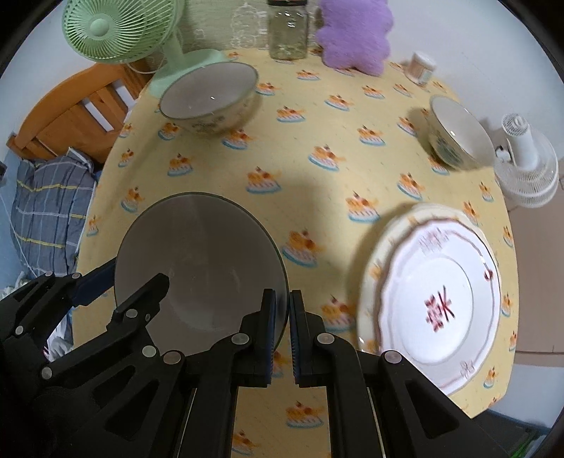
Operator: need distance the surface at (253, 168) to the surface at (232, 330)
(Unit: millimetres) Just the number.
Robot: 180
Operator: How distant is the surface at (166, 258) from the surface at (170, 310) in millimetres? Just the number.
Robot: 41
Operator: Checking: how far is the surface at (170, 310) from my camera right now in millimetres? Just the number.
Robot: 146
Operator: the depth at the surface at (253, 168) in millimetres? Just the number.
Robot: 245
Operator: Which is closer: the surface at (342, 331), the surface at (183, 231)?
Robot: surface at (183, 231)
